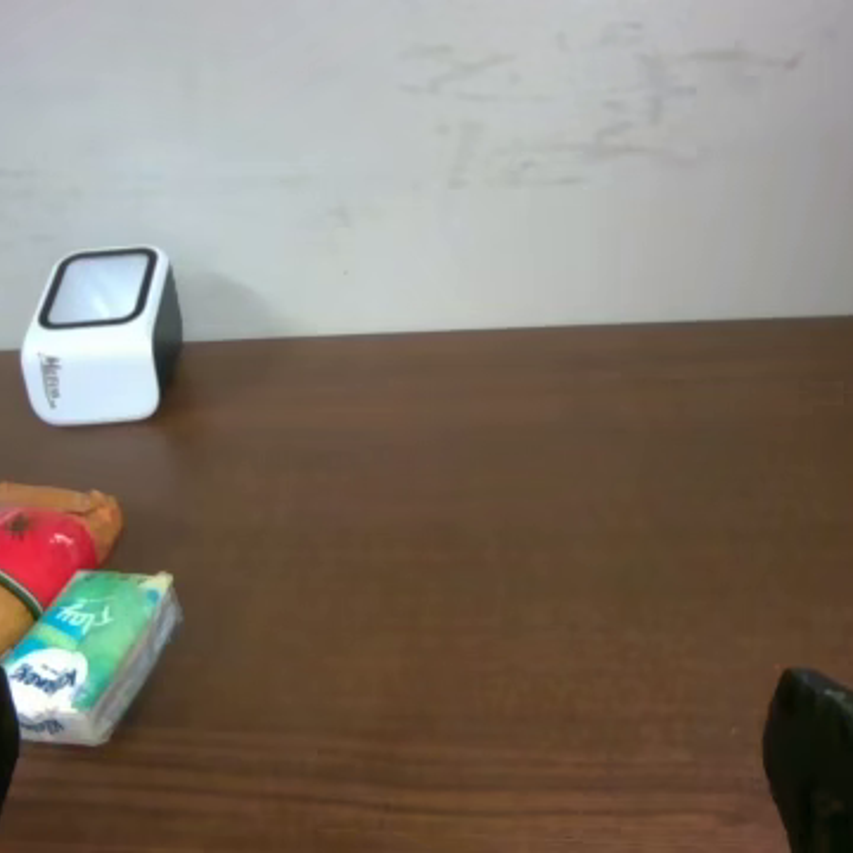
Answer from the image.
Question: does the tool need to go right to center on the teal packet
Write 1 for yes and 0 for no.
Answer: 0

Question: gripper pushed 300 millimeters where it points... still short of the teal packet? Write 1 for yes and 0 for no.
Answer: 0

